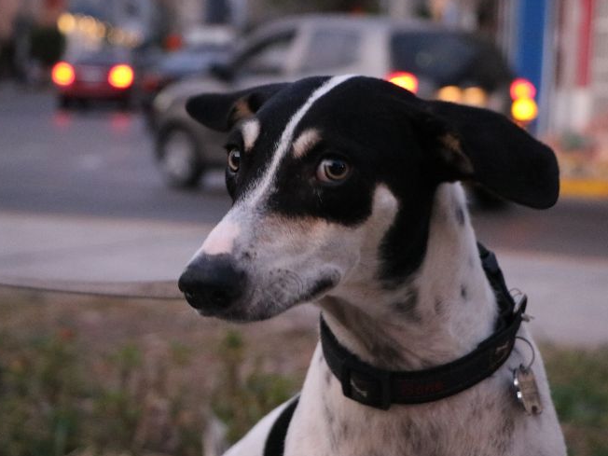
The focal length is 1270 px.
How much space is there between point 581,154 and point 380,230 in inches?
552

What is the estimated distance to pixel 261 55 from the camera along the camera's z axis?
1371 cm

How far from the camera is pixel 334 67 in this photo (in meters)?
13.0

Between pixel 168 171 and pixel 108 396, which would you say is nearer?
pixel 108 396

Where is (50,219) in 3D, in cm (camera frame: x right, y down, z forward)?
(-220, -7, 1103)

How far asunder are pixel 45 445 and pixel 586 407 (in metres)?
2.00

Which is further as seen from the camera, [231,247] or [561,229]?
[561,229]

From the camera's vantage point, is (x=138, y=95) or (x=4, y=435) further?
(x=138, y=95)

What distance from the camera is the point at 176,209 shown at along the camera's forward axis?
12.4 meters

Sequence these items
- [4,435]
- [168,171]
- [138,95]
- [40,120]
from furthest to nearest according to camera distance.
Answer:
[138,95], [40,120], [168,171], [4,435]

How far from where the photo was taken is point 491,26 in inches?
1564

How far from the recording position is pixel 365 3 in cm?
3233

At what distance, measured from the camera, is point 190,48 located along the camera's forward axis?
34.7 metres

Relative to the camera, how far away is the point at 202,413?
4611mm

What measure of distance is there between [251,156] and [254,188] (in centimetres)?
11

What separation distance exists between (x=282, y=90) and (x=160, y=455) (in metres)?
2.00

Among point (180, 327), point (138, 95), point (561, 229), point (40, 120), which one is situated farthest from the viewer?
point (138, 95)

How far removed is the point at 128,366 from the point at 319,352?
2.01 metres

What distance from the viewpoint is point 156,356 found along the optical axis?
5688 millimetres

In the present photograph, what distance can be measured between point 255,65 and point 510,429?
11410 millimetres

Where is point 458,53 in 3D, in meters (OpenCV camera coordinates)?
(1.56, -1.77, 12.88)

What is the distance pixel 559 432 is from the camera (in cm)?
265

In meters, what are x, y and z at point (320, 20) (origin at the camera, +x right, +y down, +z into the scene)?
(0.17, -2.21, 13.53)
